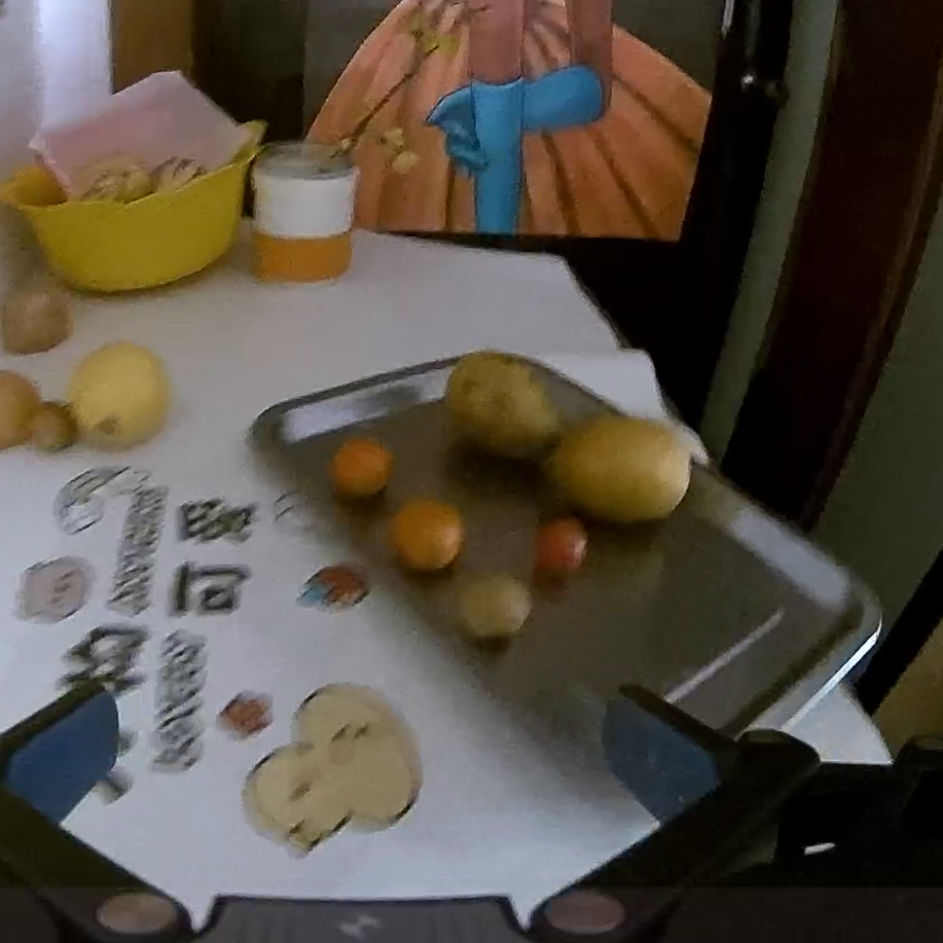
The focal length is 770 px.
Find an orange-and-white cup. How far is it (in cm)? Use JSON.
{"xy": [304, 185], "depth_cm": 53.2}
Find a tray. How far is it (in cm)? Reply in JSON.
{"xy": [716, 608], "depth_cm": 32.2}
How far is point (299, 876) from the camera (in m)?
0.226
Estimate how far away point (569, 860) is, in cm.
23.3
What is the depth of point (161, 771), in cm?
25.4
